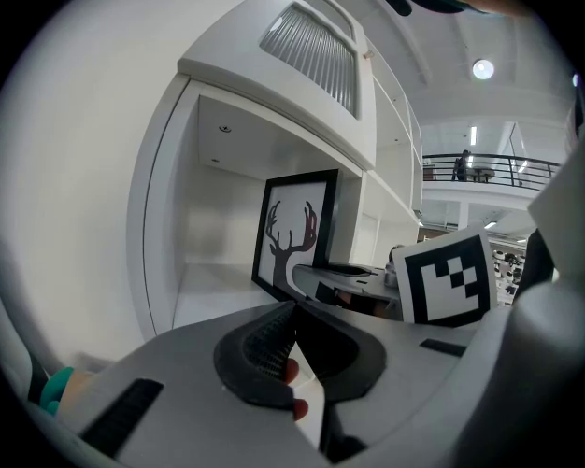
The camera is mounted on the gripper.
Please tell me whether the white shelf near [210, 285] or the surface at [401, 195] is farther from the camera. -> the surface at [401, 195]
